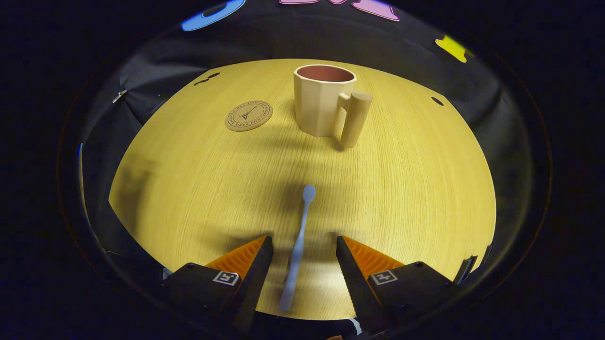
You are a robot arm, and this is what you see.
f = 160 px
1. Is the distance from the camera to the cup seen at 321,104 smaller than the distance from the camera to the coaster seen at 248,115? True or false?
true
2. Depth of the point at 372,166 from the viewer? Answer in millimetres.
189 mm
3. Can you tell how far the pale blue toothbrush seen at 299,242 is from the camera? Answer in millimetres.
146 mm
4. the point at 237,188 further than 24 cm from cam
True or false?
false
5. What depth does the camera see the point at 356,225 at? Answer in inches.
6.1 in
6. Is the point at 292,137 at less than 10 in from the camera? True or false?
true
